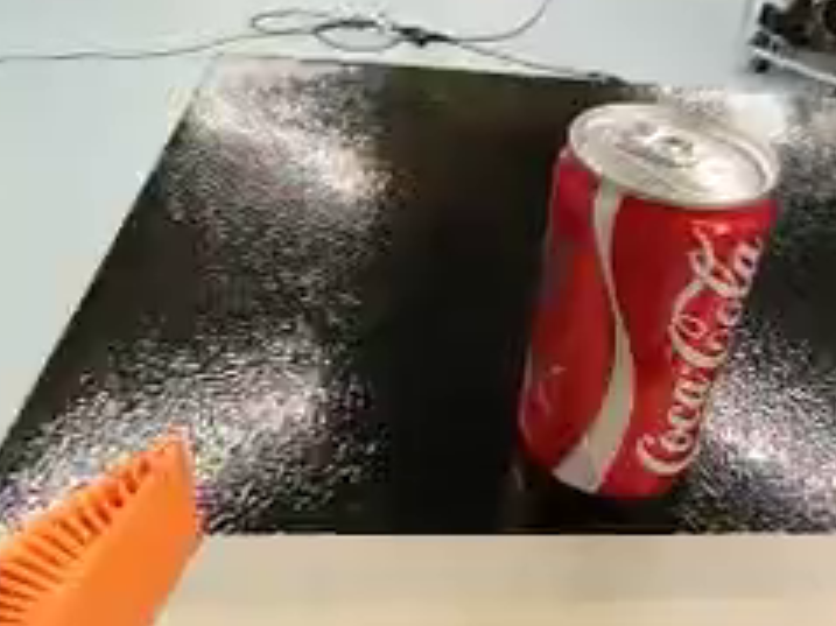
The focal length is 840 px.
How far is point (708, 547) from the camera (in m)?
0.248
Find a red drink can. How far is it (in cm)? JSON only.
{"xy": [645, 313], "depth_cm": 21.1}
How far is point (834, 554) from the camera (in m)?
0.250
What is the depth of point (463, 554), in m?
0.242
